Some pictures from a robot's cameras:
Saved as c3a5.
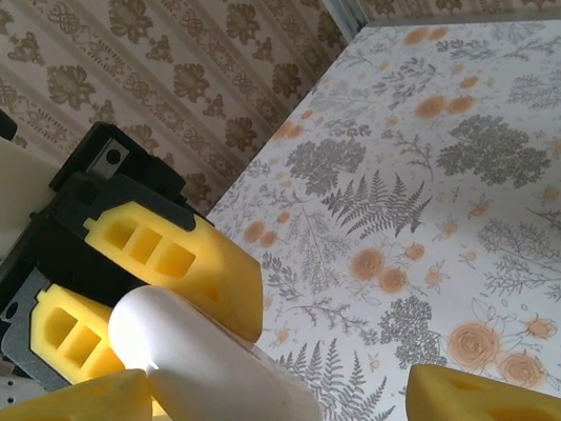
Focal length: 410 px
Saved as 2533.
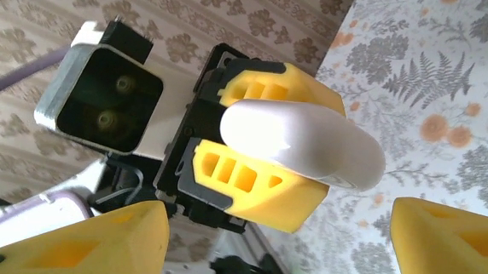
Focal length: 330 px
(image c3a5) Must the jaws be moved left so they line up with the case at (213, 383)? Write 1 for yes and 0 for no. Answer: 1
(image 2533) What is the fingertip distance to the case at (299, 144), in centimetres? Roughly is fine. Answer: Approx. 2 cm.
